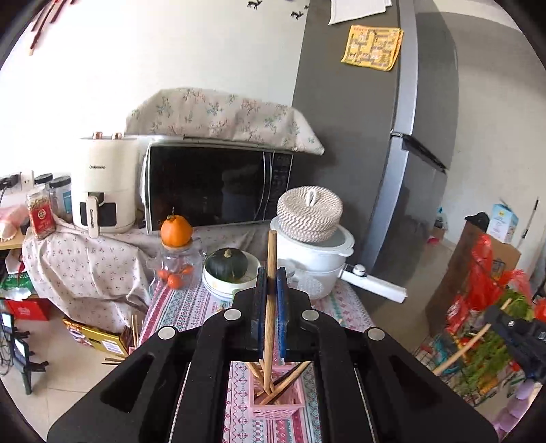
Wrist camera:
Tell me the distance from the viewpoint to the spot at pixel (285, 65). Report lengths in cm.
It's about 81.7cm away.

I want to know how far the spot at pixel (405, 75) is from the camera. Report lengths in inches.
17.3in, roughly.

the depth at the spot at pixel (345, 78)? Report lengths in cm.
63.5cm from the camera.

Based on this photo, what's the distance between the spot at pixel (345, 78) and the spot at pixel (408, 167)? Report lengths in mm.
It's about 421mm.

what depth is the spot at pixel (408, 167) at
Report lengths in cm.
Around 53.5cm.

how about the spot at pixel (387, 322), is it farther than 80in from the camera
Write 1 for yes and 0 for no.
0

